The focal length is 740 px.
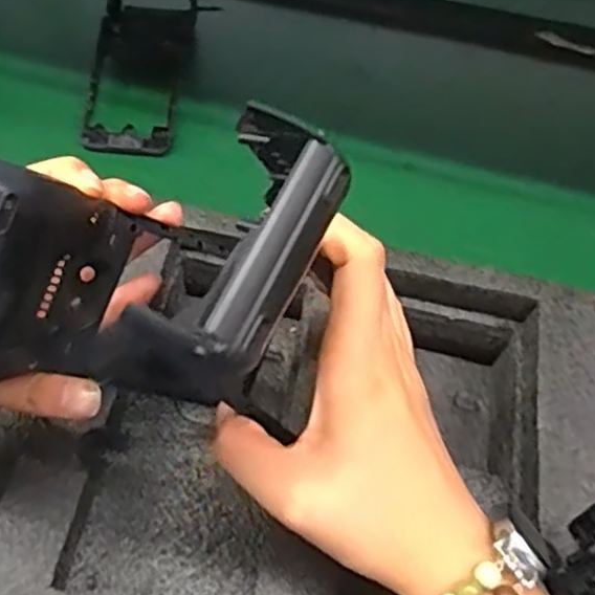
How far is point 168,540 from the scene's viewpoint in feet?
1.163

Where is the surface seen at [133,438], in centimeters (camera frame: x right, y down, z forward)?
(-8.4, 6.7, 37.5)

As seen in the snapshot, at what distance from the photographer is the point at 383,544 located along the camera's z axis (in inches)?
10.95

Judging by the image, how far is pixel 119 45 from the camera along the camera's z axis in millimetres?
597

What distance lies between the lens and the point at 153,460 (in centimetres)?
37.0

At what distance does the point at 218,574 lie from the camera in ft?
1.148

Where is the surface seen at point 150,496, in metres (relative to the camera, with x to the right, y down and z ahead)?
(-0.072, 0.091, 0.362)

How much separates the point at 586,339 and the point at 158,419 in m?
0.222

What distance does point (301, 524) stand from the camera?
271 mm

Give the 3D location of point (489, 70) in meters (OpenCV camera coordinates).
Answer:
(0.168, -0.207, 0.660)

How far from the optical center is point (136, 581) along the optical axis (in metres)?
0.343

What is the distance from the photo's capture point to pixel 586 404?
1.266 feet

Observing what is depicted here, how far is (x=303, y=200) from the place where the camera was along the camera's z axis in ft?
0.674
